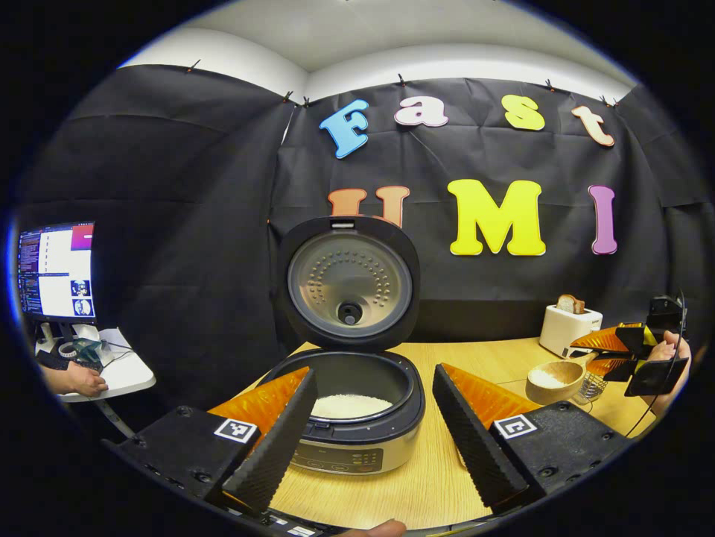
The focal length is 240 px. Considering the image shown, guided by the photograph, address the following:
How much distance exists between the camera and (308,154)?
94.7 cm

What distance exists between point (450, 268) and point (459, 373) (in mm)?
666

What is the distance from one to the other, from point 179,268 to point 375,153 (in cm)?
89.0

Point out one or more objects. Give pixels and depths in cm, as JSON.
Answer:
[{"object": "rice cooker", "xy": [348, 424], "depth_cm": 18.5}]

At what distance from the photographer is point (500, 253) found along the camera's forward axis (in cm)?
66.7

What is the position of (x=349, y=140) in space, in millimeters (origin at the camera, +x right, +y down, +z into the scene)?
(-45, -621, 879)

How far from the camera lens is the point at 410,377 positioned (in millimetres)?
274

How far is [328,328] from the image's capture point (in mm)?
381

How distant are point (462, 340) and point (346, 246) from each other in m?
0.645

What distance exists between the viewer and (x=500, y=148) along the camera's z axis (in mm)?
629

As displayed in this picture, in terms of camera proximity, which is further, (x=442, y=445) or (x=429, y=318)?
(x=429, y=318)

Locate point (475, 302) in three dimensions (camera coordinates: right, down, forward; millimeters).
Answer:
(390, 128, 709)

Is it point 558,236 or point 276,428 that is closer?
point 276,428

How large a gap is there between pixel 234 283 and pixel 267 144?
724mm

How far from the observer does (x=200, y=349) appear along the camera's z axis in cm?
70.2

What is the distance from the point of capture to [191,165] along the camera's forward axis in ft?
2.155

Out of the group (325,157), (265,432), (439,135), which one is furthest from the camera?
(325,157)

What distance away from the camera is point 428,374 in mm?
530
